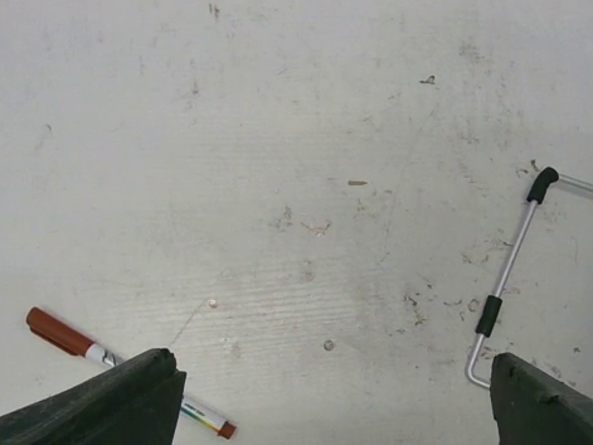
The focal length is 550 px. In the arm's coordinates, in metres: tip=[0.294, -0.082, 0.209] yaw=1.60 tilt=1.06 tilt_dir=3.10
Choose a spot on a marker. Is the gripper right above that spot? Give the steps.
Marker: pixel (48, 325)
Going straight down, the gripper lands at: (307, 381)
Gap right in the picture ≈ -0.157 m
Gap up in the picture ≈ 0.031 m
Picture right, in the arm's axes = (cos(yaw), sin(yaw)) = (cos(1.60), sin(1.60)) = (-0.029, 1.000)
Picture up, in the arm's axes = (-sin(yaw), cos(yaw)) = (-1.000, -0.029)
Move = gap right * picture right + gap up * picture up = -0.157 * (-0.029, 1.000) + 0.031 * (-1.000, -0.029) = (-0.026, -0.158) m
Goal = tip + move = (0.294, -0.082) + (-0.026, -0.158) = (0.268, -0.240) m
Distance to move = sqrt((-0.026)^2 + (-0.158)^2) = 0.160 m
Lined up (within 0.02 m)? 0.160 >= 0.02, so no
